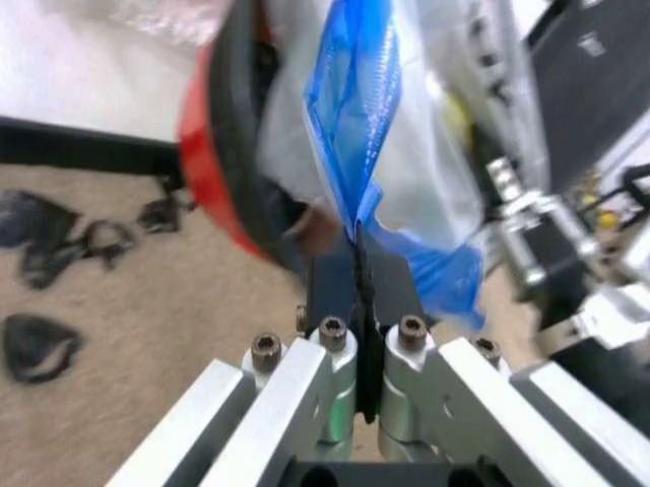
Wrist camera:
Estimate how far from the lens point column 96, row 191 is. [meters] 0.45 m
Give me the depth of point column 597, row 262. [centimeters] 23 cm
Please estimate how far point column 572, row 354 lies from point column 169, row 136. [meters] 0.52 m
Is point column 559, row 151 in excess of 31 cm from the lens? Yes
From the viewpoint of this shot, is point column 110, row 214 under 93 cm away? Yes
